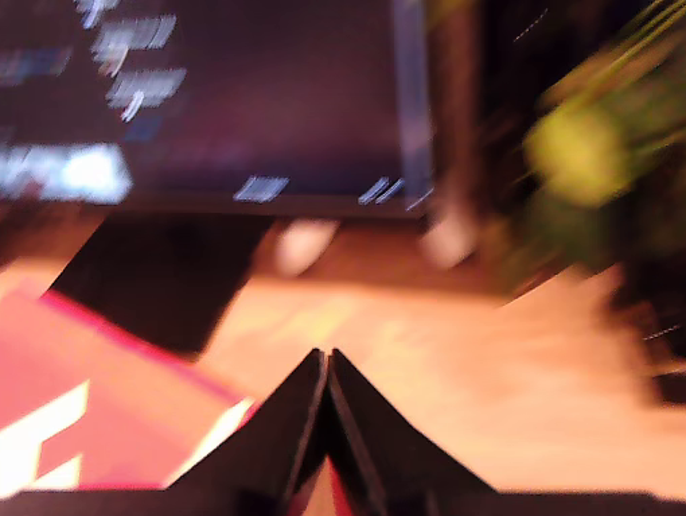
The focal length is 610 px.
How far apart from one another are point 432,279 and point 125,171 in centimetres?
25.4

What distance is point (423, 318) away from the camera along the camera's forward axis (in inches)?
18.84

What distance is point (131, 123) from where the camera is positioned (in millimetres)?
387

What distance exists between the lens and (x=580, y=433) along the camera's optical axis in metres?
0.389

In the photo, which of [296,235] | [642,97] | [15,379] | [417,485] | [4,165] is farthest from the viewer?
[296,235]

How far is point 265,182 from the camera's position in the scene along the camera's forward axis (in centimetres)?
38.6

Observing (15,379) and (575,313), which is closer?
(15,379)

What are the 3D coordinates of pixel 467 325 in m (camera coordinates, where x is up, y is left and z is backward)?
(-0.050, -0.093, -0.466)

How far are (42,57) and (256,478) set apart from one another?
0.376 meters

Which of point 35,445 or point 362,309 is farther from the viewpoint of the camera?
point 362,309

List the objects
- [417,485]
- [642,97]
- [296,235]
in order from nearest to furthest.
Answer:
1. [417,485]
2. [642,97]
3. [296,235]

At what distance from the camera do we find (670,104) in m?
0.275

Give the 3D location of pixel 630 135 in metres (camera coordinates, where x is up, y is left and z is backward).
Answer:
(0.058, -0.134, -0.292)

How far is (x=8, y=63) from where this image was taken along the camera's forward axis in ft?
1.263

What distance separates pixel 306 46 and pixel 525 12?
15.3 cm

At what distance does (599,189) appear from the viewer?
31.0cm

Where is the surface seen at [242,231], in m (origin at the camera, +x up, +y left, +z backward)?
(0.026, 0.097, -0.589)

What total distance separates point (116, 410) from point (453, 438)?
0.209 metres

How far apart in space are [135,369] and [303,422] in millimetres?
252

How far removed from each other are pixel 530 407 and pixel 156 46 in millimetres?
323

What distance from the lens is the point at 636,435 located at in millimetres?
382

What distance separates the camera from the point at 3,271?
0.617m
